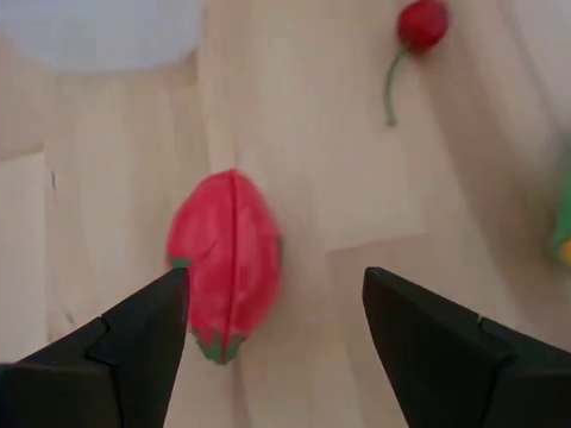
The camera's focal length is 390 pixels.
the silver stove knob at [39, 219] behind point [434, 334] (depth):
Not found.
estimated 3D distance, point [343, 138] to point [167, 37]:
11.7 centimeters.
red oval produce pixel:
[226, 264]
